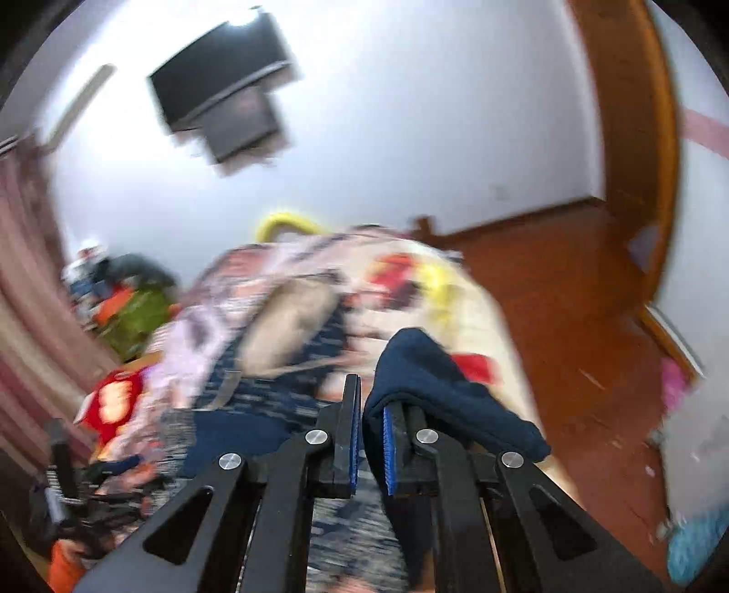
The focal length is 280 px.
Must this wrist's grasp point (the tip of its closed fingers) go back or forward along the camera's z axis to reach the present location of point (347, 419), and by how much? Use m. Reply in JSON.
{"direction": "back", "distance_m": 0.044}

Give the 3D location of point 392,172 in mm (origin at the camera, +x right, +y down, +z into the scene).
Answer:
(131, -739, 1393)

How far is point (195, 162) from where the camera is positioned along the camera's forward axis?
3.923 feet

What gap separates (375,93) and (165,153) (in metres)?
1.228

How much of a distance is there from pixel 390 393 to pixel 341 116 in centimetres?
148.1

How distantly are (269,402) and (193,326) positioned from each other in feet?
1.658

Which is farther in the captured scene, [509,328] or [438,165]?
[438,165]

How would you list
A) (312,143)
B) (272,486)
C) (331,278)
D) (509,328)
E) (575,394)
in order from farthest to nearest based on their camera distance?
(312,143)
(509,328)
(575,394)
(331,278)
(272,486)

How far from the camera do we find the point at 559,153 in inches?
51.71

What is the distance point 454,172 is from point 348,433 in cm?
163.6

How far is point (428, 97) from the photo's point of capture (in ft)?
3.726

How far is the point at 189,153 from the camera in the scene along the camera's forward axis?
1.157 meters

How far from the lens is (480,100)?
1.135 metres

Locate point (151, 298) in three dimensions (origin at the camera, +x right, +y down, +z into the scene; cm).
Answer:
(-147.5, -6.3, 148.5)

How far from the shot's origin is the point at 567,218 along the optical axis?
1449 millimetres

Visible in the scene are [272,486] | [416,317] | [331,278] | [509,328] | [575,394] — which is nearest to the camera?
[272,486]

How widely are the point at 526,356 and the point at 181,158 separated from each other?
197.2 centimetres

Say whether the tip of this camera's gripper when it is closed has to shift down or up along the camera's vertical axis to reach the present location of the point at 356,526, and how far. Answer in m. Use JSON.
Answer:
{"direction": "down", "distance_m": 0.161}

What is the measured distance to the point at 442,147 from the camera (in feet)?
4.317

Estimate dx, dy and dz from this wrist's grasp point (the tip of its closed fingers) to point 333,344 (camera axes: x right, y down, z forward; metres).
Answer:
(-0.053, 0.020, 0.291)

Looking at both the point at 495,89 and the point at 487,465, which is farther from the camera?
the point at 495,89

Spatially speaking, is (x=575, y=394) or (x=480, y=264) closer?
(x=575, y=394)

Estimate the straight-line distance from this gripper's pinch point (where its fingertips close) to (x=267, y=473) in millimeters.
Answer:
73

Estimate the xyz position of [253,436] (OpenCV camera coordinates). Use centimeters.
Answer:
(-15.5, 17.4, 32.7)

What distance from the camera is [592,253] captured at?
3.776ft

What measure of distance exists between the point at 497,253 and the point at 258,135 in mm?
1419

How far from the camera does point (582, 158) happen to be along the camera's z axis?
4.317 ft
